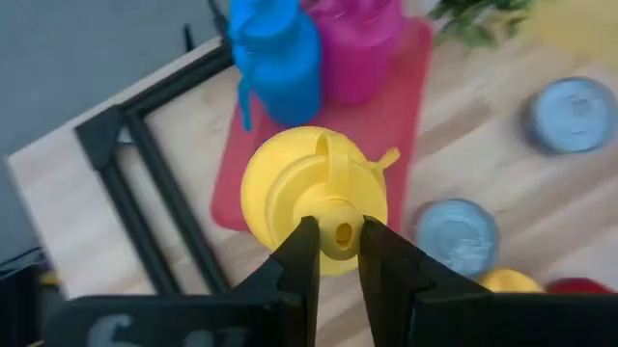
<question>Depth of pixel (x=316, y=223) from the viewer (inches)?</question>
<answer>3.9in</answer>
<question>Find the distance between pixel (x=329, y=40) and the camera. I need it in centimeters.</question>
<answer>25.6cm</answer>
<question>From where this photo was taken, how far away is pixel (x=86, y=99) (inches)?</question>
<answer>53.6in</answer>
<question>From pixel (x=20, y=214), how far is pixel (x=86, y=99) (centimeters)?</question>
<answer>53.0cm</answer>
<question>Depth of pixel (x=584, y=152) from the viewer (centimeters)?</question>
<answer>33.7cm</answer>
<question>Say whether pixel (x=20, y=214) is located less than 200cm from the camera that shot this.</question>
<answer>yes</answer>
